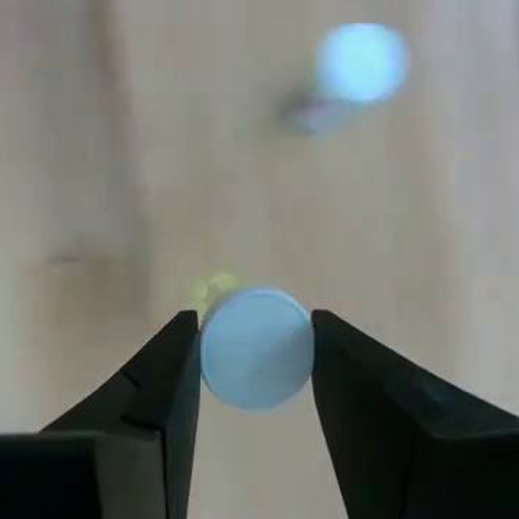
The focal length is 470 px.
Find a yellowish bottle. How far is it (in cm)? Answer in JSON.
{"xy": [254, 346], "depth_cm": 9.9}
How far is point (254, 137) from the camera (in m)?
0.213
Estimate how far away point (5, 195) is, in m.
0.244
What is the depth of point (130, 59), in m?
0.206
